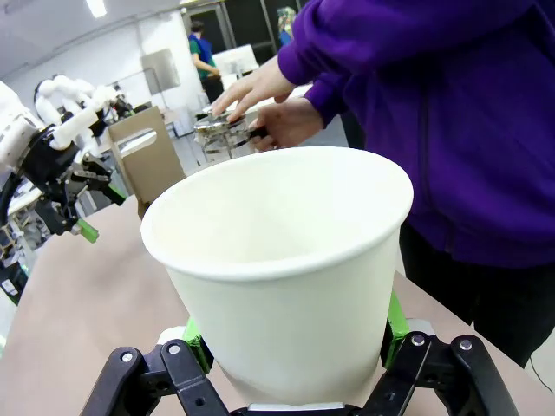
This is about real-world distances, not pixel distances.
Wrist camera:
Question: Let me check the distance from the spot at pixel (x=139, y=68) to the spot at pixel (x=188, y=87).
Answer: Best guess: 3.4ft.

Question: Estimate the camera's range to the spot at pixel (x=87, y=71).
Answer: 15.0ft from the camera.

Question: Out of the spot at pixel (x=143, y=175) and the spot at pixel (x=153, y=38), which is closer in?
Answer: The spot at pixel (x=143, y=175), I think.

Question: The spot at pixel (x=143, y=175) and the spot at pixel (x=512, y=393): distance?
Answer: I get 1.7ft.

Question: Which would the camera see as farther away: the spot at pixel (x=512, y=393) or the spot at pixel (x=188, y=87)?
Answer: The spot at pixel (x=188, y=87) lies farther out.

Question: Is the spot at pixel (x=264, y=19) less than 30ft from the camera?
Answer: yes

